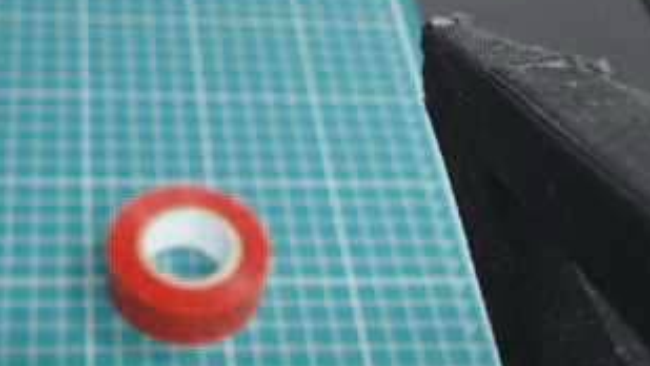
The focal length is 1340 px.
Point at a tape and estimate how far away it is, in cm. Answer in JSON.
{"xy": [179, 310], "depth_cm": 46.8}
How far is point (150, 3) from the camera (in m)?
0.628
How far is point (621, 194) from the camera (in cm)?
10.5
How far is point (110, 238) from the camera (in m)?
0.489
